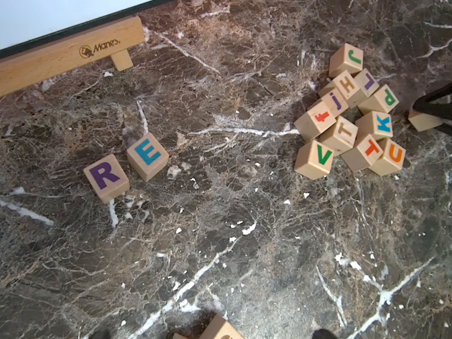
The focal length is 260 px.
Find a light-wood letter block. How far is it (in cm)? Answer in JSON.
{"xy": [106, 175], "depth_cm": 22.8}
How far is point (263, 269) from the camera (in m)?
0.281
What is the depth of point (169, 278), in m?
0.254
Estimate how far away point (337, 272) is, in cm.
30.3
